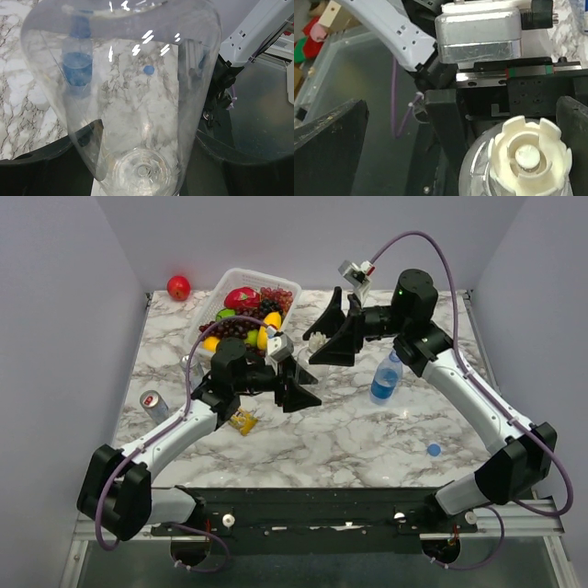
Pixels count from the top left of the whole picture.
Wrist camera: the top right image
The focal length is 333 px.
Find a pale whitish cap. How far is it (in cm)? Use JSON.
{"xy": [529, 162], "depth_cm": 11.8}
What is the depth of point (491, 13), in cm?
15.6
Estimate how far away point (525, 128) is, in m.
0.127
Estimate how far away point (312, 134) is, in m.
0.100
